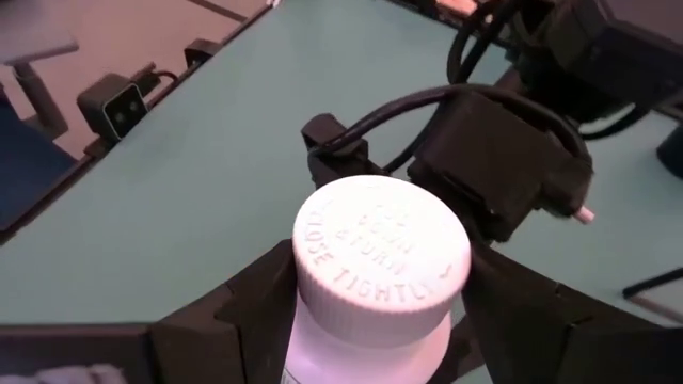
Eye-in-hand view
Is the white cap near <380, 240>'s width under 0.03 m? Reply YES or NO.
NO
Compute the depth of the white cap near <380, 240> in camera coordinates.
9.1 cm
